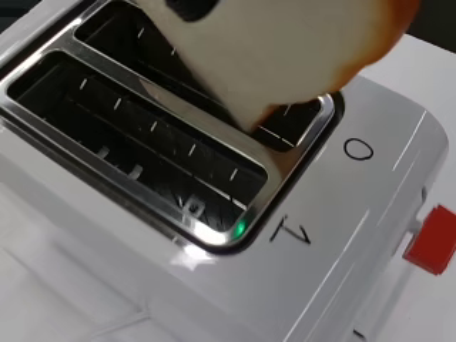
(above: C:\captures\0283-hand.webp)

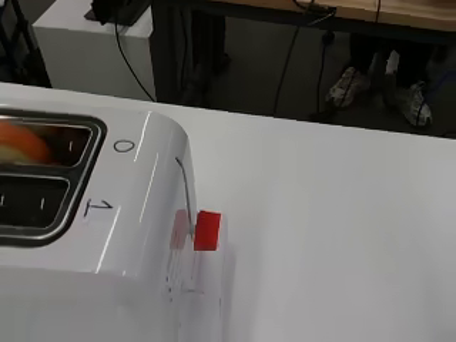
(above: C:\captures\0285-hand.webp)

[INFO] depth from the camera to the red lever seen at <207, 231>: 12.0 inches.
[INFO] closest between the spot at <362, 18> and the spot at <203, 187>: The spot at <203, 187>.
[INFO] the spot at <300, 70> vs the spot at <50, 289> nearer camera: The spot at <50, 289>.
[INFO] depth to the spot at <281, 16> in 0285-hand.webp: 40.9 inches.
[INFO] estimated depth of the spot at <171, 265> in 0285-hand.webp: 10.1 inches.
